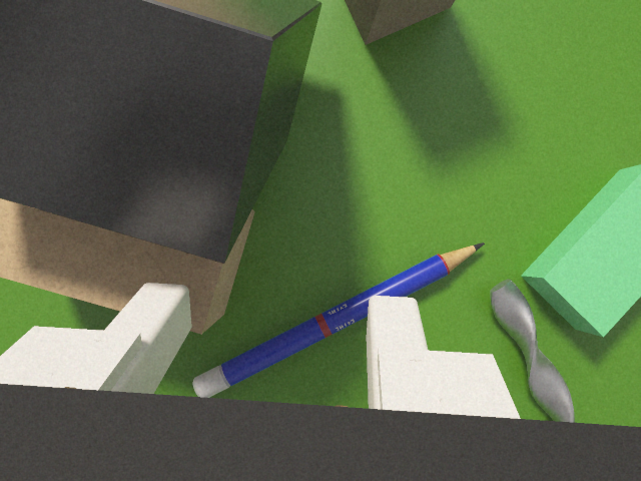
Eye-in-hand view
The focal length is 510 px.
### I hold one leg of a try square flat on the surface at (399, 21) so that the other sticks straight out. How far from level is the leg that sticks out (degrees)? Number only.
0

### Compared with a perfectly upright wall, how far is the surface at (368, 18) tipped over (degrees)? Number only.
0

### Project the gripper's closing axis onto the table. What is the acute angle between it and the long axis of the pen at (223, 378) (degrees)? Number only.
30

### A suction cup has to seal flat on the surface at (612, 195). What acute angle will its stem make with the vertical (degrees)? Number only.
89

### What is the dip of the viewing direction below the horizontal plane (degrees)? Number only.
87

